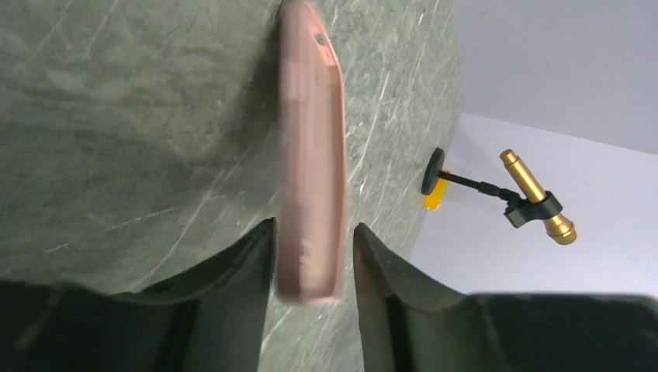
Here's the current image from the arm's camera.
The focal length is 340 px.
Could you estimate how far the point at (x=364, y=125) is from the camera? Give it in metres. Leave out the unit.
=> 0.324
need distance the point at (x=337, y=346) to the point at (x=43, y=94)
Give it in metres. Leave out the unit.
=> 0.517
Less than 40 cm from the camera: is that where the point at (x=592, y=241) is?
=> no
